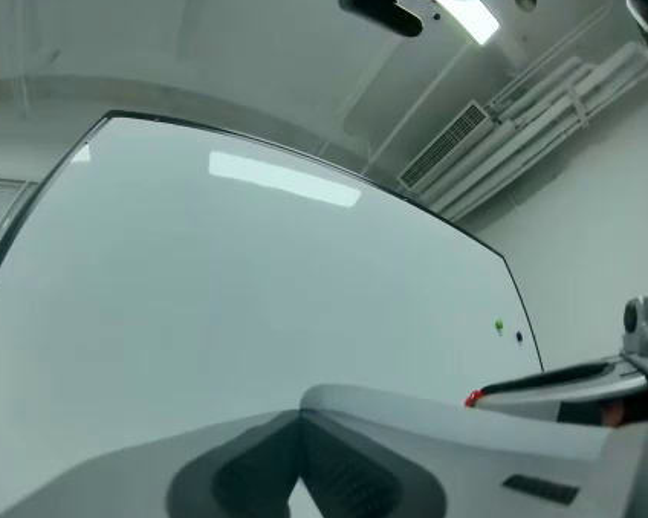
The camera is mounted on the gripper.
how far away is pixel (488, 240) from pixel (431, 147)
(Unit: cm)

99.6 centimeters

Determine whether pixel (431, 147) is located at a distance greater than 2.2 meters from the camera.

no

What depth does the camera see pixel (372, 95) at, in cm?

173.2 centimeters

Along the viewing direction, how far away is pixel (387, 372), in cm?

25.1 centimeters

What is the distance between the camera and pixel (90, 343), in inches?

4.9 inches

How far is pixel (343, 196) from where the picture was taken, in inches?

16.3 inches

